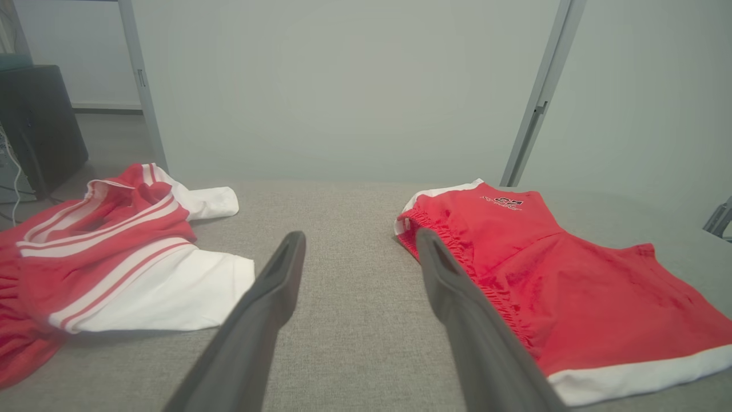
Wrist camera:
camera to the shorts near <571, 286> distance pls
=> Roughly 0.267 m.
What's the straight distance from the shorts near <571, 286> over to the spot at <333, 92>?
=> Roughly 0.617 m.
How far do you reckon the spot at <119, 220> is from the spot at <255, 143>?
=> Roughly 0.495 m.
